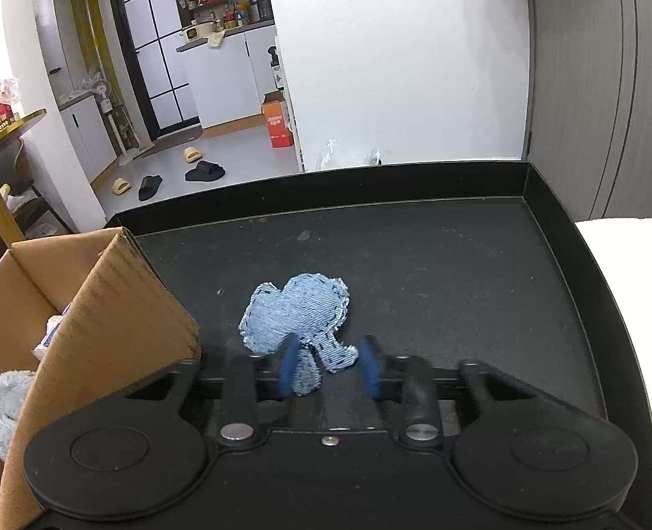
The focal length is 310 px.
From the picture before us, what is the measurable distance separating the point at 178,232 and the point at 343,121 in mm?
821

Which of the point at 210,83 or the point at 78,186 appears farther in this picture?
the point at 210,83

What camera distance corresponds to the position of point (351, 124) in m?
0.95

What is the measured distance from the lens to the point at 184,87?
6.911 feet

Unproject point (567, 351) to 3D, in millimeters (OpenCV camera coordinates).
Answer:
(129, 46, 126)

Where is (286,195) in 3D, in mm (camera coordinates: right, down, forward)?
(-31, -54, 240)

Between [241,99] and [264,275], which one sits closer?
[264,275]

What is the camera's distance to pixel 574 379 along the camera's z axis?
0.377 ft

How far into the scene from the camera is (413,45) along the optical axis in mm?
769

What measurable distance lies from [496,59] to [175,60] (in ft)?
7.72

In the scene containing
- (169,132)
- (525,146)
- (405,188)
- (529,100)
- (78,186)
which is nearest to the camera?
(405,188)

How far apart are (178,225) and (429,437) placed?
0.899 feet

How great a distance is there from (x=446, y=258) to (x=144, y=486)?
0.620 feet

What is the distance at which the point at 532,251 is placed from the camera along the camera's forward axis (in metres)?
0.18

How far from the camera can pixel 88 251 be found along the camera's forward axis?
0.12 meters

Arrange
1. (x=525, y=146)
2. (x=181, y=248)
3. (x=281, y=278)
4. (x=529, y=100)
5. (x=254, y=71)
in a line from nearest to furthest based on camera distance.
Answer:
(x=281, y=278)
(x=181, y=248)
(x=529, y=100)
(x=525, y=146)
(x=254, y=71)

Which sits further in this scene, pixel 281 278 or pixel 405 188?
pixel 405 188

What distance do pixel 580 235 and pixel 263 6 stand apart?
7.622 feet

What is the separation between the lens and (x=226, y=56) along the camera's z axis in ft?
5.32

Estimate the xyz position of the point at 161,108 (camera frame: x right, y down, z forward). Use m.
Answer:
(-1.431, -1.350, 2.205)

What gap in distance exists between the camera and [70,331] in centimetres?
7.8

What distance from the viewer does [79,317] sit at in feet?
0.27

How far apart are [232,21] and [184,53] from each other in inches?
16.79
